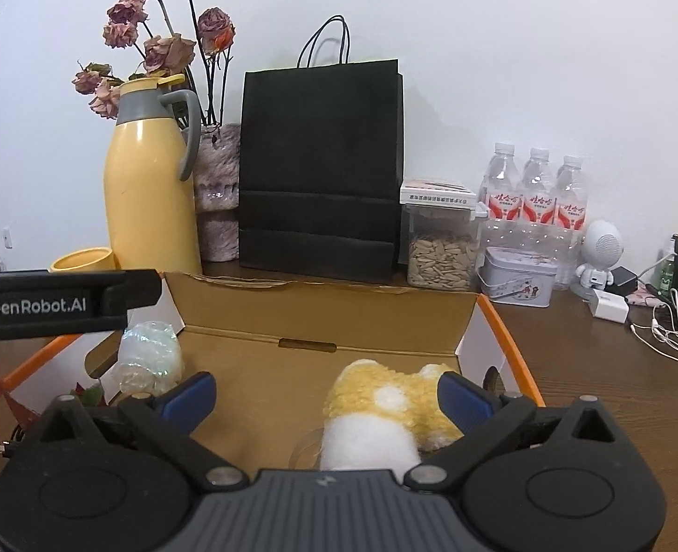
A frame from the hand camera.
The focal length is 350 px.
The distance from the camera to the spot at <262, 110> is 490mm.
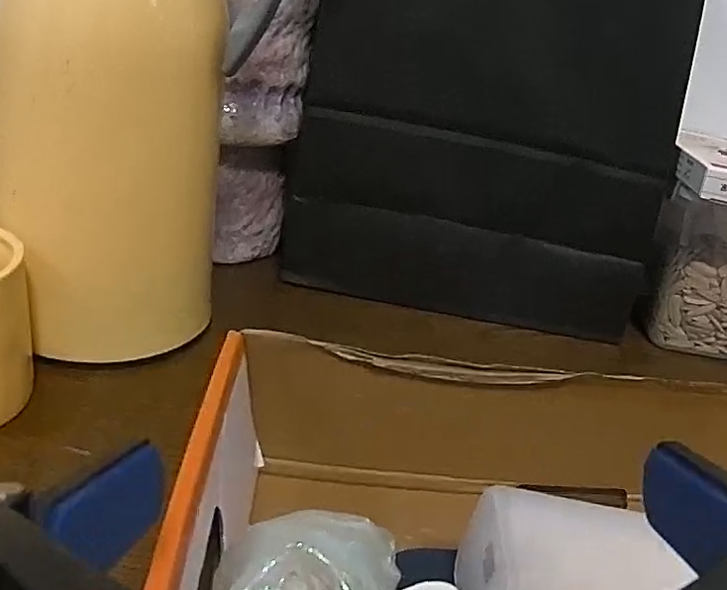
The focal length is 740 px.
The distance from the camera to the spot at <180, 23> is 347mm.
